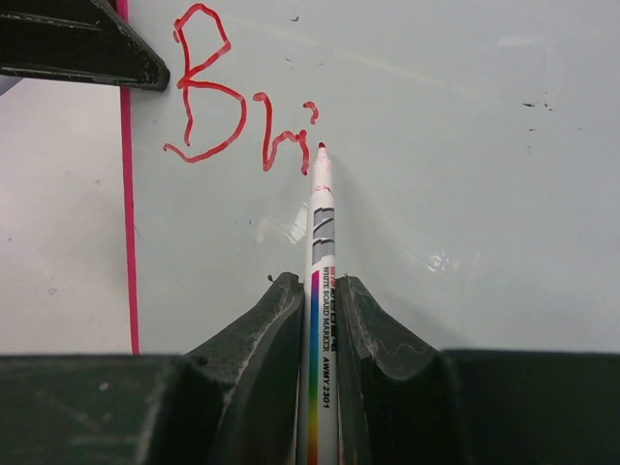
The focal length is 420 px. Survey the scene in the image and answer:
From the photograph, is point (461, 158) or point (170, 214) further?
point (170, 214)

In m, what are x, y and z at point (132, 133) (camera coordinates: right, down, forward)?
(-0.096, -0.054, 0.231)

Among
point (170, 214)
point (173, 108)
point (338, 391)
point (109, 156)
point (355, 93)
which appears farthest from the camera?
point (109, 156)

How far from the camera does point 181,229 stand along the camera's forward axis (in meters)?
0.24

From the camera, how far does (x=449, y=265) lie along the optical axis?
0.596 feet

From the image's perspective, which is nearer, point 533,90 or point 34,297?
point 533,90

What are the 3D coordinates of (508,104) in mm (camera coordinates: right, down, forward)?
(74, -48, 152)

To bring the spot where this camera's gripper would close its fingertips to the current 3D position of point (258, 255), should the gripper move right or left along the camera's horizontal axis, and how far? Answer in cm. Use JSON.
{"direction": "left", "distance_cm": 3.0}

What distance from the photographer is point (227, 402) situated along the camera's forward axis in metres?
0.04

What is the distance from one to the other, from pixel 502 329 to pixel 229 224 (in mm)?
143

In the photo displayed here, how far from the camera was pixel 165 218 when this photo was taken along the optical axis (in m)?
0.24

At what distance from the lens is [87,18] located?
0.19 meters

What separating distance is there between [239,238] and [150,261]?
0.07 m

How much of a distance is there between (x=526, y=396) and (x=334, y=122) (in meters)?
0.16

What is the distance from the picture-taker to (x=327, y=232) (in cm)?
14.4

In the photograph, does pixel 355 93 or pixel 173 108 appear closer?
pixel 355 93

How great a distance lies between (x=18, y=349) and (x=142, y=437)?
413mm

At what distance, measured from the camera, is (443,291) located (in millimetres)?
187

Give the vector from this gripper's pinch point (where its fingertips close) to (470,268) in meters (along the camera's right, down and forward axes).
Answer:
(0.066, -0.002, 0.029)

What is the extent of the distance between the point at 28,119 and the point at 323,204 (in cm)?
49.6

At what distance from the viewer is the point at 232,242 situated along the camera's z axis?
228 millimetres

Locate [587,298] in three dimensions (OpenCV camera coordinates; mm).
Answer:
(112, 27, 163)

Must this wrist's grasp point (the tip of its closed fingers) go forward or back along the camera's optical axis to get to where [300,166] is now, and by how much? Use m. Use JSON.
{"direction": "forward", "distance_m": 0.047}

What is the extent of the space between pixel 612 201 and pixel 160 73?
20.4 centimetres

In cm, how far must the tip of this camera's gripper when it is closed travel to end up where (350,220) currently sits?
5.4

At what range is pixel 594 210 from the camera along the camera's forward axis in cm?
15.2

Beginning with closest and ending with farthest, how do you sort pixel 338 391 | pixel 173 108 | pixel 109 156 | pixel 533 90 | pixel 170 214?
pixel 338 391, pixel 533 90, pixel 173 108, pixel 170 214, pixel 109 156
